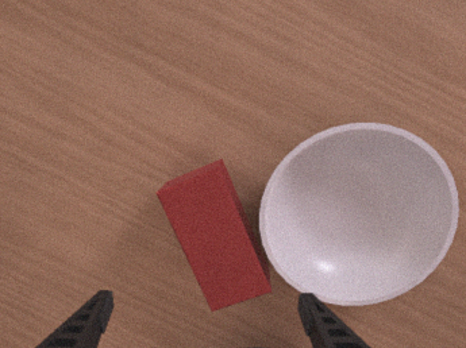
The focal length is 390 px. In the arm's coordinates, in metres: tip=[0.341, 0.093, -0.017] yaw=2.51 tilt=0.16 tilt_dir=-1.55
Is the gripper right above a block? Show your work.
Block: at (215, 235)
Spot straight below the gripper: (215, 250)
Error right in the picture: about -0.001 m
Error up in the picture: about 0.009 m
Picture right, in the arm's axes = (cos(yaw), sin(yaw)) = (cos(2.51), sin(2.51)) = (-0.807, 0.590)
Picture up, in the arm's axes = (-sin(yaw), cos(yaw)) = (-0.590, -0.807)
Move = error right * picture right + error up * picture up = -0.001 * (-0.807, 0.590) + 0.009 * (-0.590, -0.807) = (-0.005, -0.008) m
Goal = tip + move = (0.341, 0.093) + (-0.005, -0.008) = (0.336, 0.085) m
Distance to move = sqrt((-0.005)^2 + (-0.008)^2) = 0.009 m
Lined up (within 0.02 m)? 0.009 < 0.02, so yes
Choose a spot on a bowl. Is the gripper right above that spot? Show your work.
Bowl: at (358, 213)
Spot straight below the gripper: (215, 250)
Error right in the picture: about 0.081 m
Error up in the picture: about 0.016 m
Picture right, in the arm's axes = (cos(yaw), sin(yaw)) = (cos(2.51), sin(2.51)) = (-0.807, 0.590)
Picture up, in the arm's axes = (-sin(yaw), cos(yaw)) = (-0.590, -0.807)
Move = error right * picture right + error up * picture up = 0.081 * (-0.807, 0.590) + 0.016 * (-0.590, -0.807) = (-0.075, 0.035) m
Goal = tip + move = (0.341, 0.093) + (-0.075, 0.035) = (0.266, 0.128) m
Distance to move = sqrt((-0.075)^2 + 0.035^2) = 0.083 m
Lined up (within 0.02 m)? 0.083 >= 0.02, so no
